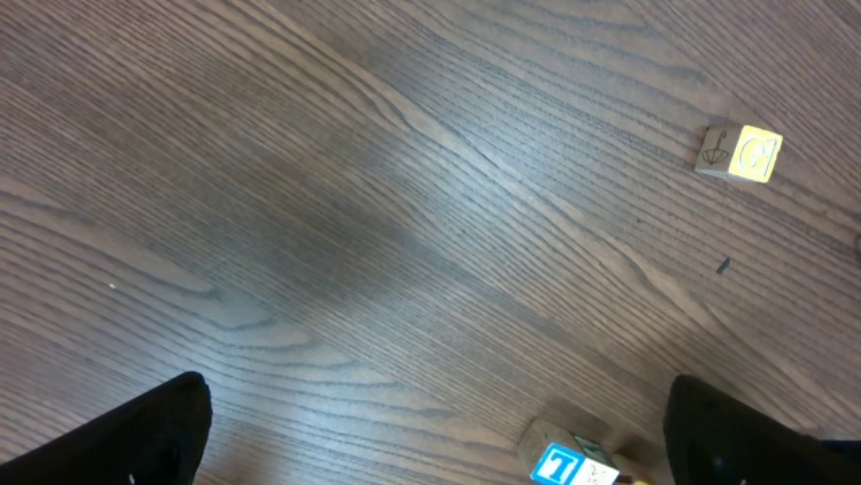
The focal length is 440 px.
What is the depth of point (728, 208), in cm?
30.8
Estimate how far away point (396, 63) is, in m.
0.260
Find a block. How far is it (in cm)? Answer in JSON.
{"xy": [736, 156], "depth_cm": 26.7}
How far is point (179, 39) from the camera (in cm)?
24.4
